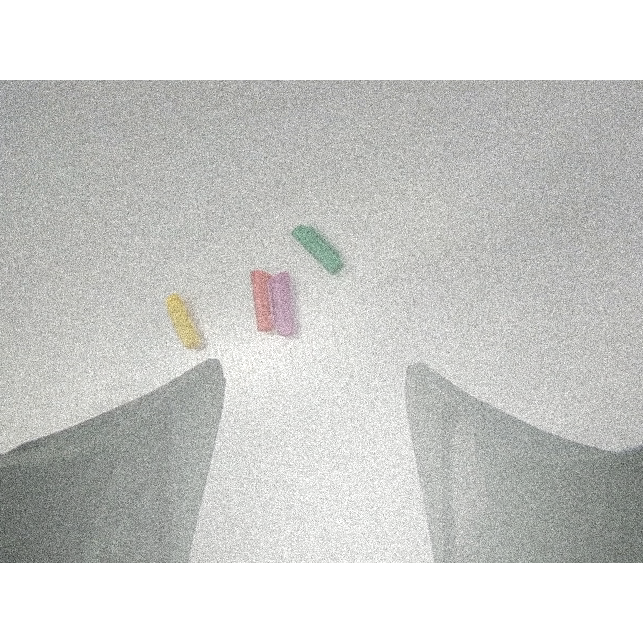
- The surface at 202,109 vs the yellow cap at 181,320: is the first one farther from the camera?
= yes
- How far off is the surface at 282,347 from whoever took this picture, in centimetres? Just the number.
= 27.5
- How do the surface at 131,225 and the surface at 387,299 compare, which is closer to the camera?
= surface at 387,299
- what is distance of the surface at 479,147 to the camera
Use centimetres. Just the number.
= 26.4
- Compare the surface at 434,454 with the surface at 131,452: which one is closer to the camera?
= surface at 131,452
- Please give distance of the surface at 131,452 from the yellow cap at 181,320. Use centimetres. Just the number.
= 22.3
